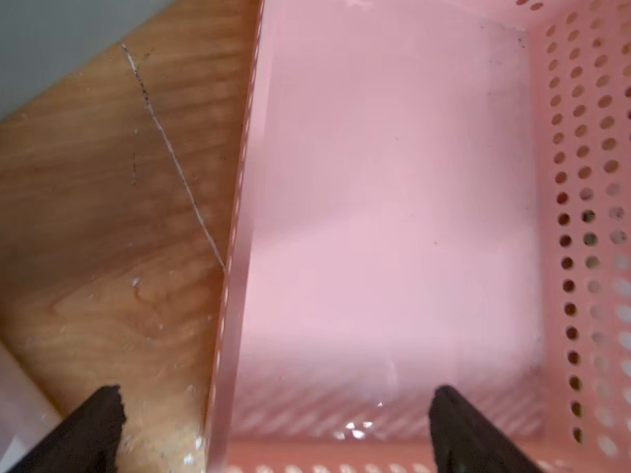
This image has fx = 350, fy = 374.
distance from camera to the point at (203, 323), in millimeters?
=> 191 millimeters
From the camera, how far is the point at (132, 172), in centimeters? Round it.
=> 18 centimeters
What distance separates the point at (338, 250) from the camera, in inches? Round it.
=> 9 inches
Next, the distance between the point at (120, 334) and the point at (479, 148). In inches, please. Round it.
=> 11 inches
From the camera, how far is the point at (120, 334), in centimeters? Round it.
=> 17 centimeters
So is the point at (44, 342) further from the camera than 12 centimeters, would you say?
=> yep
